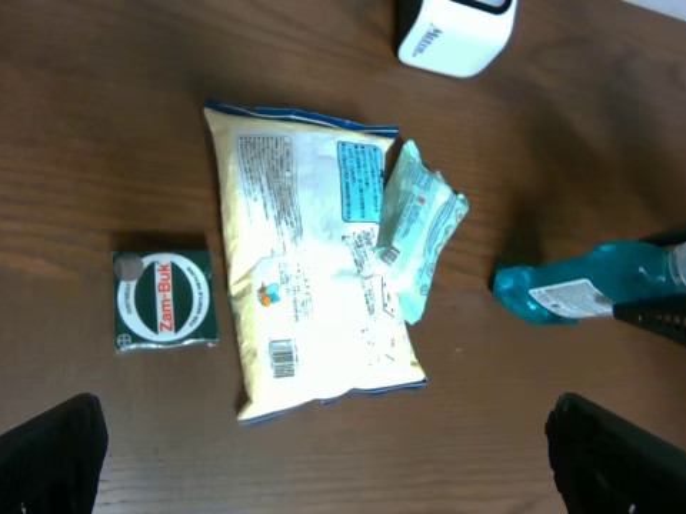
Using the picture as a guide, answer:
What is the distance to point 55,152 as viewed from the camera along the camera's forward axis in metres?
0.299

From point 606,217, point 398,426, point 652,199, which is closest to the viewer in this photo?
point 398,426

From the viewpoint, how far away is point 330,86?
38.9 centimetres

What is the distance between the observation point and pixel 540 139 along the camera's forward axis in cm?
47.3

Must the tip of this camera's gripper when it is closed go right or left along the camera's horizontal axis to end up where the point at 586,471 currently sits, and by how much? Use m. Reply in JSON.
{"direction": "right", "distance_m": 0.049}

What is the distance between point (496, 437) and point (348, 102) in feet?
1.017

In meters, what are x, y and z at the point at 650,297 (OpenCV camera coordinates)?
(0.206, 0.027, 0.317)

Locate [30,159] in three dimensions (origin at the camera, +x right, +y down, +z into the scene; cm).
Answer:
(-20.5, -6.4, 29.3)

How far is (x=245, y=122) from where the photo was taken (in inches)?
11.78

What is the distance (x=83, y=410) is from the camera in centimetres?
8.4

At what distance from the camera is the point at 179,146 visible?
332 millimetres

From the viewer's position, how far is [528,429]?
1.341 feet

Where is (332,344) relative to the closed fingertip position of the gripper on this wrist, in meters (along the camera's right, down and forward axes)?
(-0.002, 0.024, 0.210)

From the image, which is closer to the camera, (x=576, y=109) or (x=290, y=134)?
(x=290, y=134)

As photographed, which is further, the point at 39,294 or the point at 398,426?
the point at 398,426

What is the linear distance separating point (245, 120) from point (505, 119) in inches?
10.90

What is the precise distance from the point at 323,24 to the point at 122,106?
18.4 centimetres

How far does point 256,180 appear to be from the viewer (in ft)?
0.972

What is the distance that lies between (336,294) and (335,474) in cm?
13.7

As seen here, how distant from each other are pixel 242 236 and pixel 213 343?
0.237 ft

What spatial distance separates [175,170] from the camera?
0.328 m

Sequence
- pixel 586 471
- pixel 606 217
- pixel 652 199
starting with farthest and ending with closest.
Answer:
pixel 652 199
pixel 606 217
pixel 586 471

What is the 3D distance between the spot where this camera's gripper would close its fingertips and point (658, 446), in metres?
0.058

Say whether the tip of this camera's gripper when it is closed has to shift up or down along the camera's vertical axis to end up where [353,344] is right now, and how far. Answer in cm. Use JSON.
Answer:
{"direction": "down", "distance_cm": 2.4}

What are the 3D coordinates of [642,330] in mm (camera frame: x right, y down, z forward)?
(305, 75, 483)

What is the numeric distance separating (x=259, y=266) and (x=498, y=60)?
1.094 ft
